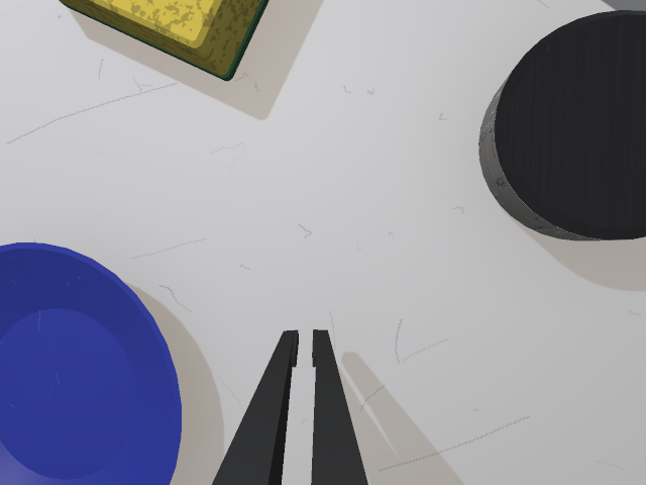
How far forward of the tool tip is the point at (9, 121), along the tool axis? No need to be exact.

8 cm forward.

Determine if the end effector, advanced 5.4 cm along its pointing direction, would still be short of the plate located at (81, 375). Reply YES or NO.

NO

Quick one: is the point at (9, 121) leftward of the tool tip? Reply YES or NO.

YES

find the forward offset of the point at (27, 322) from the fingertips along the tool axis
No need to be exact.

Still 4 cm.

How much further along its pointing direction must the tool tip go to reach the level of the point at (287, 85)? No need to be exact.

Around 6 cm forward.

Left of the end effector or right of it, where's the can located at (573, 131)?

My answer: right.

